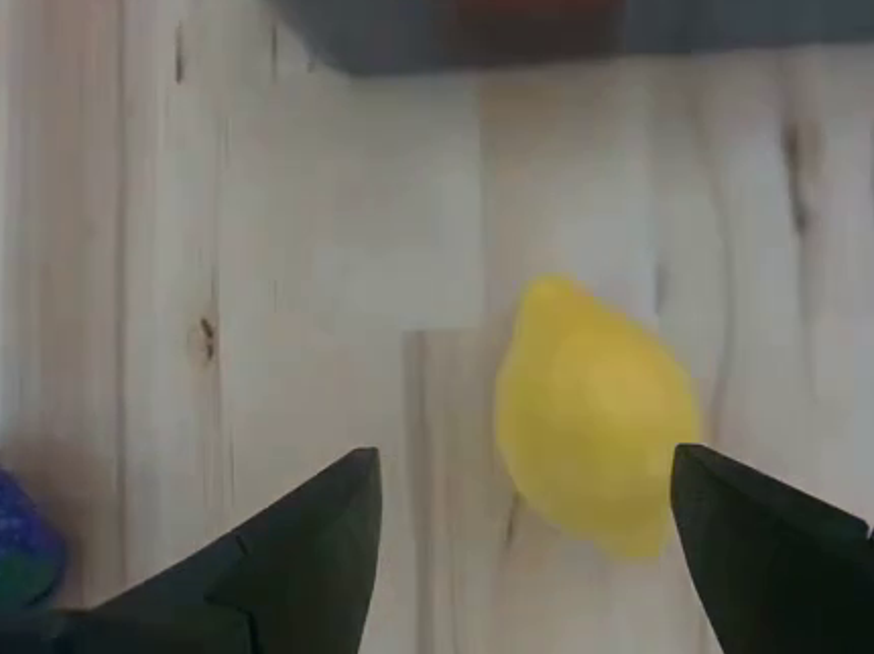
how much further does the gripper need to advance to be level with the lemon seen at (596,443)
The remaining forward travel before the fingers are even with the lemon seen at (596,443) is 0.8 in.
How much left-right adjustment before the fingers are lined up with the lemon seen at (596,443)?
Measured left/right from the fingertips, the lemon seen at (596,443) sits 0.6 in right.
